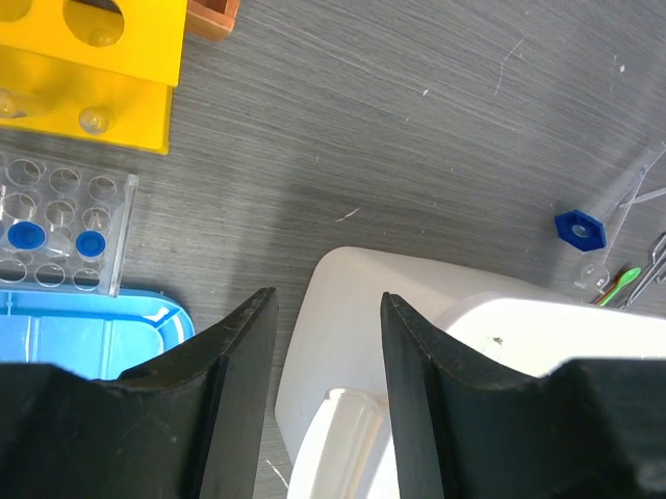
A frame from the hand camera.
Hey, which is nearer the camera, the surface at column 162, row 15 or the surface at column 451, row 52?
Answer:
The nearer one is the surface at column 162, row 15.
